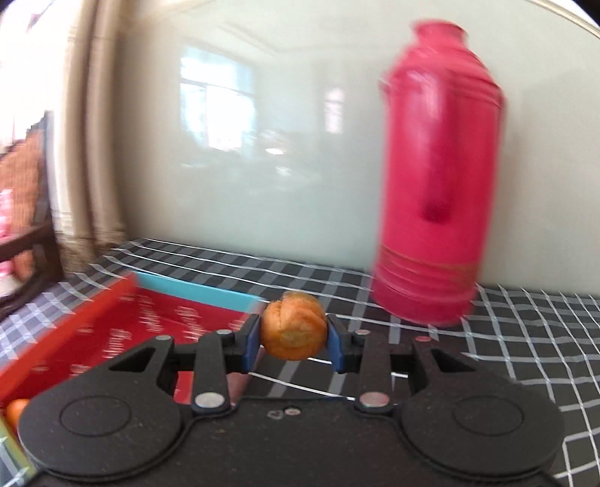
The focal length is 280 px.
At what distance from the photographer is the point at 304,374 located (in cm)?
23.8

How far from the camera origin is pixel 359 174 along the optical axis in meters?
0.417

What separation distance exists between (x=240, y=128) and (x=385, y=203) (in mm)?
293

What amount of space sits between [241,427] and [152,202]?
24.92 inches

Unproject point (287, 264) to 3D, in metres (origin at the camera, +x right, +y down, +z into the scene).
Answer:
(-0.009, 0.016, 0.448)

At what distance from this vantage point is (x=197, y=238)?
56.3 centimetres

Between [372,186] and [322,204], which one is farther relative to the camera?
[322,204]

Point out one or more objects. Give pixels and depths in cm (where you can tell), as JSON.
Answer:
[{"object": "tall red thermos", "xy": [439, 187], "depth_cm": 22.9}, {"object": "small wrinkled orange fruit", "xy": [293, 326]}, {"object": "red box", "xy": [124, 330], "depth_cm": 26.9}]

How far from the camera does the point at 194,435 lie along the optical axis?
44mm

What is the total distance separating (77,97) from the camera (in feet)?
1.280

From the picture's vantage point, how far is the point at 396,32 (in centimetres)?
30.8

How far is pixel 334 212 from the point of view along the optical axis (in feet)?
1.481

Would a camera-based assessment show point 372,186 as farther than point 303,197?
No

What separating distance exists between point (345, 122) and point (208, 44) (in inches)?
12.60

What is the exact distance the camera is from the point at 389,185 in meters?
0.306

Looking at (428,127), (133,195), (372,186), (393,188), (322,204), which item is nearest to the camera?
(428,127)

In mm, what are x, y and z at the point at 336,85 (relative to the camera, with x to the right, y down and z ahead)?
(68, -265, 377)

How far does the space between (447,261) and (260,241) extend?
0.334m
